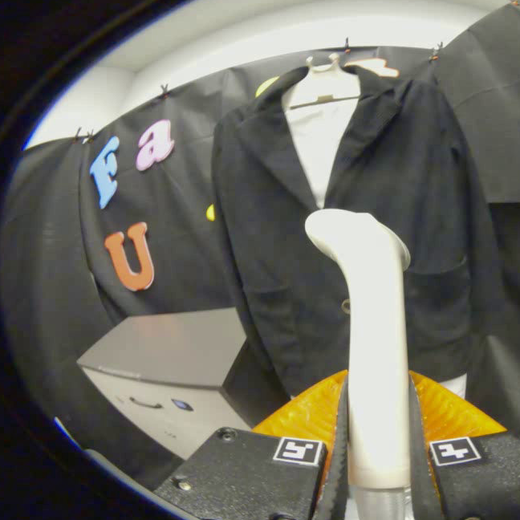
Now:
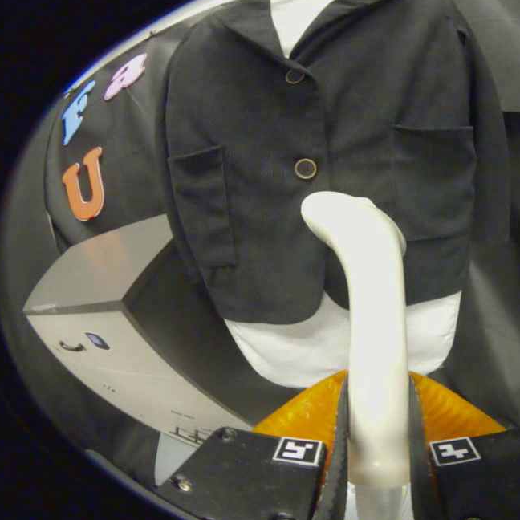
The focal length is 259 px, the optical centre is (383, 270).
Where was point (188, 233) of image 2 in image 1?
[265, 342]
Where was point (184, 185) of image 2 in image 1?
[262, 311]
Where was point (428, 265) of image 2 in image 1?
[442, 359]
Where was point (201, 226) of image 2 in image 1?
[276, 339]
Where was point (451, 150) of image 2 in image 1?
[451, 281]
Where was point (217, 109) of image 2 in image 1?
[274, 253]
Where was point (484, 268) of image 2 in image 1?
[503, 339]
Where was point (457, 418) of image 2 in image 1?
on the gripper
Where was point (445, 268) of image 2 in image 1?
[455, 360]
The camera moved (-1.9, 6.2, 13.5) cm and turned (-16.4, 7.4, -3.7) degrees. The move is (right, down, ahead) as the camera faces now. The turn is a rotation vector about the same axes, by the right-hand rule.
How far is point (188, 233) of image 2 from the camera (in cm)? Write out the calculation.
Same point in image 1: (265, 342)
Lens distortion: too large to triangulate
Estimated depth ≈ 24.1 cm
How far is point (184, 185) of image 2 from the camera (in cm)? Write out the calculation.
Same point in image 1: (262, 311)
Lens distortion: too large to triangulate
Estimated depth ≈ 21.0 cm
